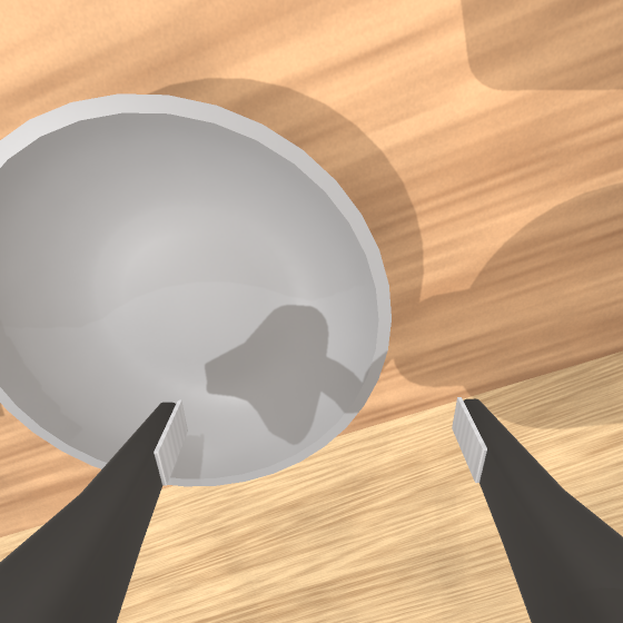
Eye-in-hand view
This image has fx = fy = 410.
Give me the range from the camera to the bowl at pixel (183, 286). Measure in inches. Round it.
~4 in
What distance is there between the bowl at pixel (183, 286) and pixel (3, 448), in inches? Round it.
~4 in
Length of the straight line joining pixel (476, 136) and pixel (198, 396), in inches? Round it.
~4 in
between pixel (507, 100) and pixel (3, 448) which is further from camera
Pixel (3, 448)
